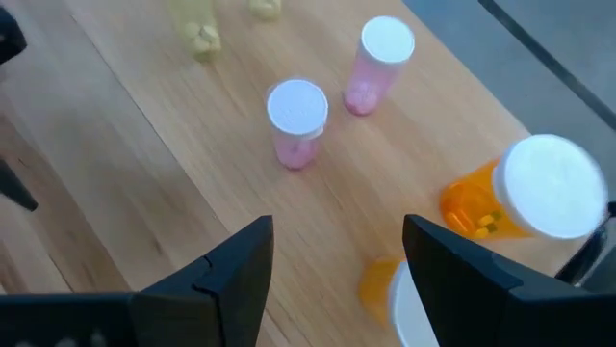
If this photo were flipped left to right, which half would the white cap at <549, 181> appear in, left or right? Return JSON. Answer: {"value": "left"}
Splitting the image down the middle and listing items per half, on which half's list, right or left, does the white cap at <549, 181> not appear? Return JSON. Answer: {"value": "left"}
